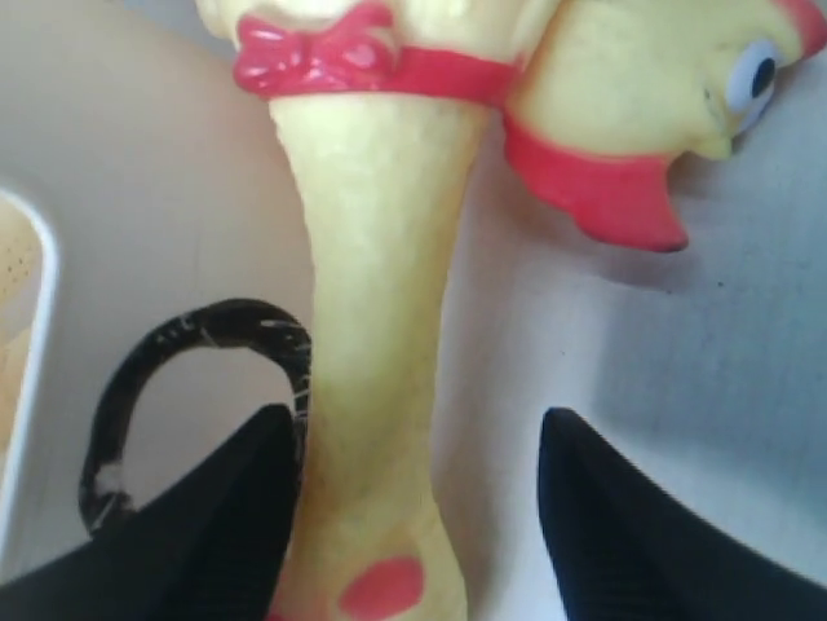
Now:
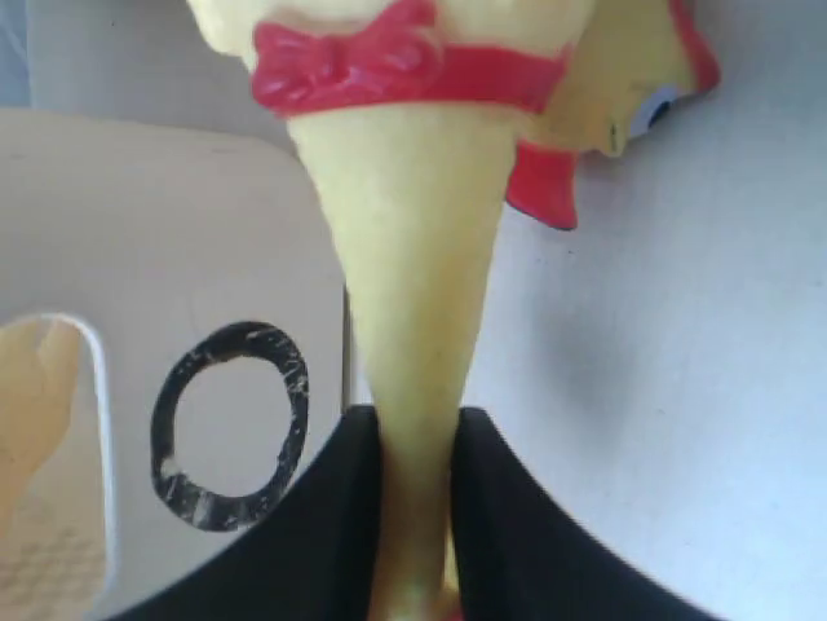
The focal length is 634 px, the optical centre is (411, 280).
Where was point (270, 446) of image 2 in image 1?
hidden
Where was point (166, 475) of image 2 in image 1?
[101, 488]
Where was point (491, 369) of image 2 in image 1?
hidden
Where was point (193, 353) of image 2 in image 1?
[183, 320]
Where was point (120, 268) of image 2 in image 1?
[115, 166]
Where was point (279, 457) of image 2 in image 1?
hidden
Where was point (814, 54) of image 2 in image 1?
out of view
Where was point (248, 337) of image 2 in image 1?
[262, 324]
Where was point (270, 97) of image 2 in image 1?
moved
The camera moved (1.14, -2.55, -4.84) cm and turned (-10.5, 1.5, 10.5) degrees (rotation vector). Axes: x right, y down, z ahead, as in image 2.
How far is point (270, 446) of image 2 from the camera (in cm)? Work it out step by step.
Same point in image 1: hidden, so can't triangulate
Depth ≈ 20.0 cm
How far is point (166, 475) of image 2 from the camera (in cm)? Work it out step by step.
Same point in image 1: (101, 488)
Lens distortion: small
With the camera's turn undone = (101, 488) rotated by (10.5, -1.5, -10.5) degrees = (127, 419)
Shift in y = 419 - 475 = -56 px
Pixels from centre = 419 - 280 = 139 px
Depth = (focal length * move down - pixels from centre * move ahead) / shift = (634 * (-2.55) - 139 * (-4.84)) / (-56) = (-1616.7 - (-672.76)) / (-56) = -943.94 / (-56) = 16.9 cm
